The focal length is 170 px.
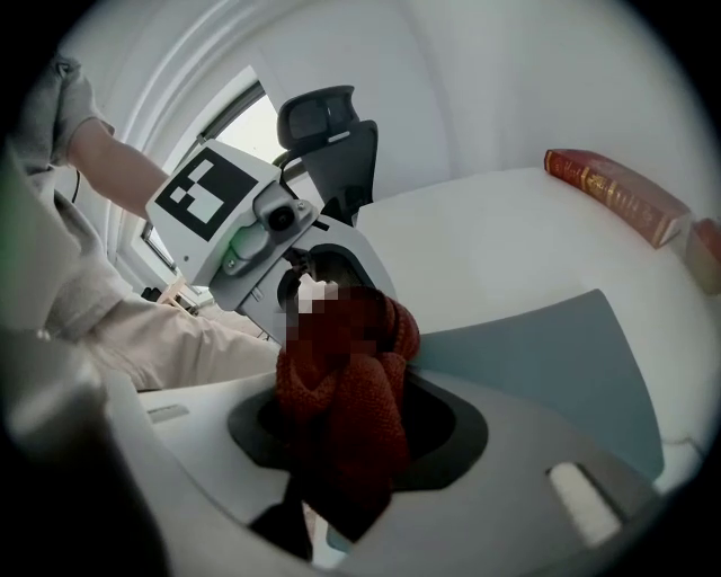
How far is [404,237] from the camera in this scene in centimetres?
23.3

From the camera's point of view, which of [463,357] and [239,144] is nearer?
[463,357]

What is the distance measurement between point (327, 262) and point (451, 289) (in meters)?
0.117

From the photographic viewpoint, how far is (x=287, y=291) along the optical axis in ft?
0.415

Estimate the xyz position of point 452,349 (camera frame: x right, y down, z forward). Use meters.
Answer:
(0.066, 0.047, 0.109)

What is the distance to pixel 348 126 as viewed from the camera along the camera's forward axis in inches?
20.29

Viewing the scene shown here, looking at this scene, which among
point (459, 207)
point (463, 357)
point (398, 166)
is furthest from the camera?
point (398, 166)

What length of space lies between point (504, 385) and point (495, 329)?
0.041 metres

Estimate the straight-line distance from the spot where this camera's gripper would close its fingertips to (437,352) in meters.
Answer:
0.063

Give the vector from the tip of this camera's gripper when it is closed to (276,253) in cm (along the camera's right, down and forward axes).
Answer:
(-5.7, -7.7, 1.4)

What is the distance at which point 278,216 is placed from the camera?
10.4 centimetres

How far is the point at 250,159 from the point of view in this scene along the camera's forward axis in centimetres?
9.1

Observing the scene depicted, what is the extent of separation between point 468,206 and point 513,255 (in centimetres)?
12.5

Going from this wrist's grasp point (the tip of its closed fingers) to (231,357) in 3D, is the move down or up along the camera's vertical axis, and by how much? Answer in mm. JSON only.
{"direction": "down", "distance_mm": 72}

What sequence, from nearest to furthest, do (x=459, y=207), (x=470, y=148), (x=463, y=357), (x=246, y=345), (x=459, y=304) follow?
1. (x=463, y=357)
2. (x=459, y=304)
3. (x=459, y=207)
4. (x=246, y=345)
5. (x=470, y=148)

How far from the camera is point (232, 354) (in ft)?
0.783

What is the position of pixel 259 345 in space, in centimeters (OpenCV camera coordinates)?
(-19.8, 12.0, 29.6)

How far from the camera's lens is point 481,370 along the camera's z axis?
0.091 m

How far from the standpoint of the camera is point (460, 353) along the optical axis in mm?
105

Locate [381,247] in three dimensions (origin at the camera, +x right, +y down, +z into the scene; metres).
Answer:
(0.030, -0.053, 0.239)

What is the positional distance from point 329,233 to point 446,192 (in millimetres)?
276

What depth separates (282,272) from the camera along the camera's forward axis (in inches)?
4.74

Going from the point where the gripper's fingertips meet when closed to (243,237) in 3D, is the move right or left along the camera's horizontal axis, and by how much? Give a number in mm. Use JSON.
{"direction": "left", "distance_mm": 74}

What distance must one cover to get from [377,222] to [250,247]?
0.235 meters

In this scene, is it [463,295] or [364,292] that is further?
[463,295]

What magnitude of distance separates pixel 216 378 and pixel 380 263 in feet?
0.989

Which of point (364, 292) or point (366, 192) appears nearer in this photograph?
point (364, 292)
